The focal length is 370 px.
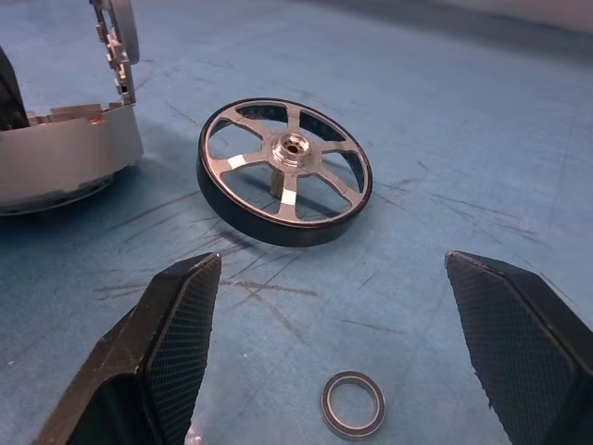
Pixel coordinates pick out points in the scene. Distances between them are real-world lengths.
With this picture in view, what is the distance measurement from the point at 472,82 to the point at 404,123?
0.121m

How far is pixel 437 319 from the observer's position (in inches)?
5.79

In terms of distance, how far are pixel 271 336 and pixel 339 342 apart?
26 mm

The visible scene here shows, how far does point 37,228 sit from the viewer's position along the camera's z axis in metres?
0.168

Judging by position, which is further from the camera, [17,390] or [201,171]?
[201,171]

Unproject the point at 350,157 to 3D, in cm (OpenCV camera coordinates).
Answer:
(3.2, -3.8, 20.3)

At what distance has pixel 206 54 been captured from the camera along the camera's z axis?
0.339 meters

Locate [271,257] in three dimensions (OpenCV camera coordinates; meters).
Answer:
(-0.010, 0.014, 0.166)

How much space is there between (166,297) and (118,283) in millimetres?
88

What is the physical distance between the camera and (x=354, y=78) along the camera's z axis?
1.048ft

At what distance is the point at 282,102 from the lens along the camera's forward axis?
0.208 m

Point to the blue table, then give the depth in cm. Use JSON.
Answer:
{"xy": [482, 139], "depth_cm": 25.7}

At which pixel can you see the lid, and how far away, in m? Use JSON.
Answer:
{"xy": [119, 42], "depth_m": 0.167}

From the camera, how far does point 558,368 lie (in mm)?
61

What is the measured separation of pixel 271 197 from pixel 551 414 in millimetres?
151

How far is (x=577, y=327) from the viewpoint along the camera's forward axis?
64 millimetres

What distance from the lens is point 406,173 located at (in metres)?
0.220

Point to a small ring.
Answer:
[352,404]

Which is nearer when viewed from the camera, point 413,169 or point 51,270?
point 51,270

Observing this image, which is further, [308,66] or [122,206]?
[308,66]
